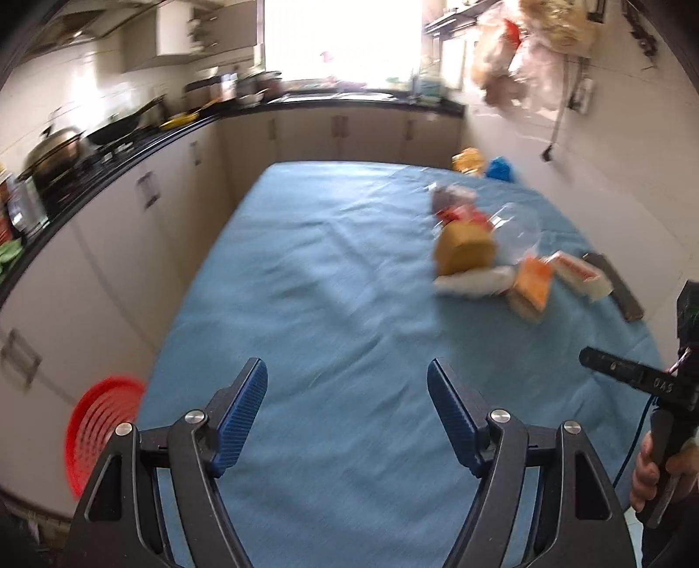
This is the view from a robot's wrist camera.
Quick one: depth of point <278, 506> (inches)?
around 5.2 in

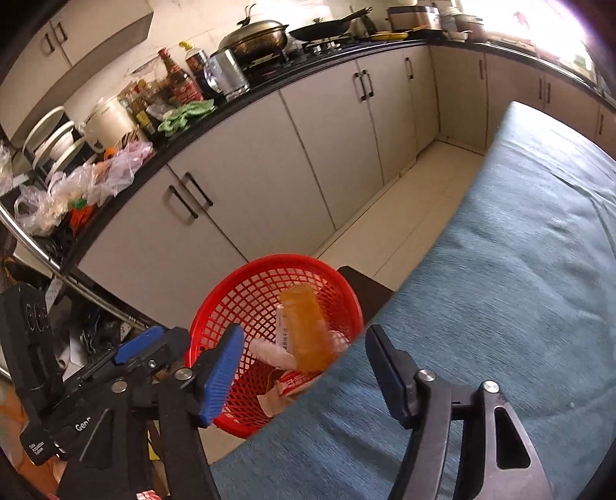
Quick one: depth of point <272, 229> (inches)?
around 32.9 in

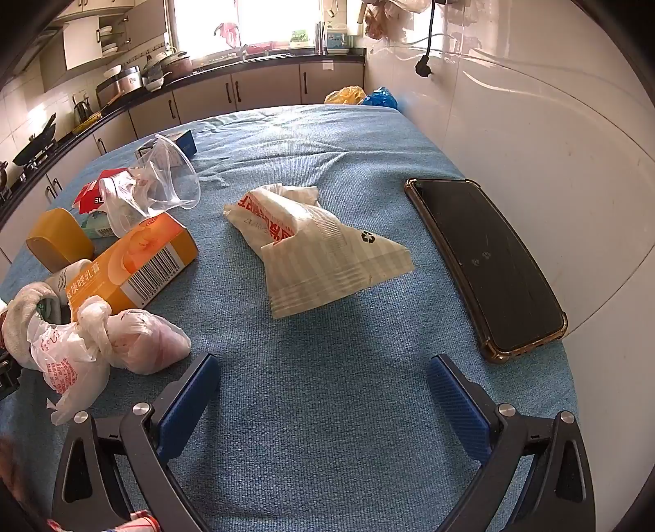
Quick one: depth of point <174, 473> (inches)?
around 3.1 in

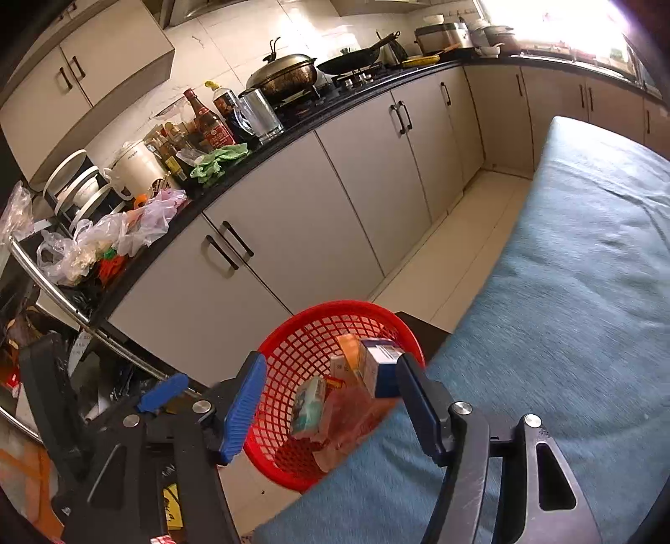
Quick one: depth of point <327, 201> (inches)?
around 30.2 in

